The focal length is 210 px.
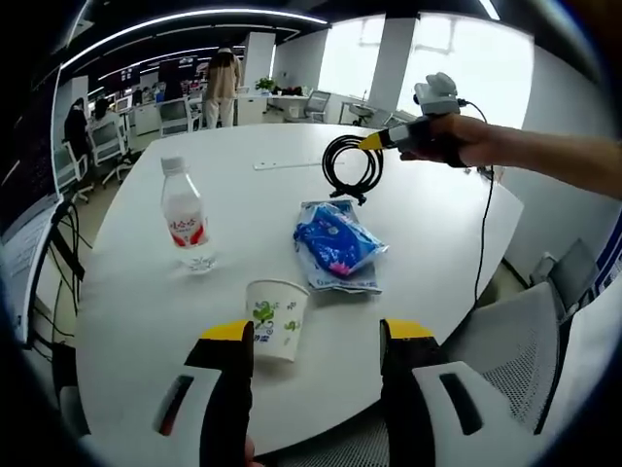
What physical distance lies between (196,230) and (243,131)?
2.665ft

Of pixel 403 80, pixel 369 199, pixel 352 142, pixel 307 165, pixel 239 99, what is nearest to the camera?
pixel 352 142

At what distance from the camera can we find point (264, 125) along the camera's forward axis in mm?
983

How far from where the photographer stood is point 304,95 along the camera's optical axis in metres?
3.131

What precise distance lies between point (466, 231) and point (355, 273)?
408mm

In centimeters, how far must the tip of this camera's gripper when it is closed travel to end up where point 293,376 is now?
12.6

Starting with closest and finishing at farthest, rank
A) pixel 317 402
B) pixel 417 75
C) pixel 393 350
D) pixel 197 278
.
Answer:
pixel 393 350, pixel 317 402, pixel 197 278, pixel 417 75

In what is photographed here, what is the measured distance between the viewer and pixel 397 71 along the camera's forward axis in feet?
6.943

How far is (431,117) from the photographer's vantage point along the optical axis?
22.0 cm

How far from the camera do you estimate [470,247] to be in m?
0.415

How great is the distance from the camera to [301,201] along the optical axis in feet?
1.455

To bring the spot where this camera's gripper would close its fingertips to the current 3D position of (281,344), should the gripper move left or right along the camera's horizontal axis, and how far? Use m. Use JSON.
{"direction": "left", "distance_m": 0.031}

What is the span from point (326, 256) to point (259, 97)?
318.1 centimetres

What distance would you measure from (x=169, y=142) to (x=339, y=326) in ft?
3.255

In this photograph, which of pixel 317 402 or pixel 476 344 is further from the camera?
pixel 476 344

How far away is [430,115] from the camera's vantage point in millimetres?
223

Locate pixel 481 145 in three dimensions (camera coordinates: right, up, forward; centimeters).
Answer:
(21.7, 11.4, 18.7)

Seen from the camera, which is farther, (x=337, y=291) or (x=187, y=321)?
(x=337, y=291)

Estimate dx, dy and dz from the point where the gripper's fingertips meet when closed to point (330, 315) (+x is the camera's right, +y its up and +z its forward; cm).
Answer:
(2.0, -5.8, 12.7)

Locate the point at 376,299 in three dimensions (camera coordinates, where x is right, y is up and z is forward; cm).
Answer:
(8.7, -9.7, 28.0)

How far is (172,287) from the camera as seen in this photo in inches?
9.25

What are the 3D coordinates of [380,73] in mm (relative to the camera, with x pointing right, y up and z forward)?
(978, 2451, 2363)

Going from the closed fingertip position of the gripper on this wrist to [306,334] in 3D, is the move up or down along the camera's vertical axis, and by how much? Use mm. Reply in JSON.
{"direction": "down", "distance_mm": 73}

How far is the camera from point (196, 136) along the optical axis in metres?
0.767

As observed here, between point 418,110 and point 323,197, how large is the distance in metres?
2.736

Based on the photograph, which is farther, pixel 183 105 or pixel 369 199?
pixel 183 105

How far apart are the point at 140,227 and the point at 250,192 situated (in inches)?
10.44
